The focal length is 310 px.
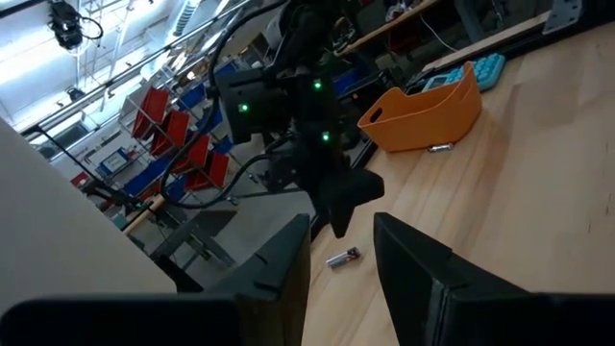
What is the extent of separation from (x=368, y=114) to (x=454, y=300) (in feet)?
1.994

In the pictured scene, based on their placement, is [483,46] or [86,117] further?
[86,117]

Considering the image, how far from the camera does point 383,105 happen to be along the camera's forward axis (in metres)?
0.661

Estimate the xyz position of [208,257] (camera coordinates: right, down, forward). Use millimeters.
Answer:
(-980, 782, 2994)

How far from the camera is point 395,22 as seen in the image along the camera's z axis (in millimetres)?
2505

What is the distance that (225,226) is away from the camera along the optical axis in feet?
11.692

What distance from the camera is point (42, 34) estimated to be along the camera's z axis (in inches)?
138.49

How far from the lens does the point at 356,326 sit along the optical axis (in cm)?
34.6

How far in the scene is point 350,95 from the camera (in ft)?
8.649

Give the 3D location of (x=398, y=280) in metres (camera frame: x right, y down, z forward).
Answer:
(0.024, 0.028, 0.083)

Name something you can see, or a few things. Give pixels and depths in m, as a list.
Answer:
- orange bin (424, 114): 0.490 m

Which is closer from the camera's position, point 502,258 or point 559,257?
point 559,257

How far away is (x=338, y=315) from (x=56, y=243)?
0.292 m

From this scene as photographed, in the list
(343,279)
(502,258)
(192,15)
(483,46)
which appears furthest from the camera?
(192,15)

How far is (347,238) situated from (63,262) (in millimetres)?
356

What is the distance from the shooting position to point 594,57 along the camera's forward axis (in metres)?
0.452

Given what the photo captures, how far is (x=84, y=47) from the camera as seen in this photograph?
390.1 centimetres

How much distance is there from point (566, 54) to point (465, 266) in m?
0.622
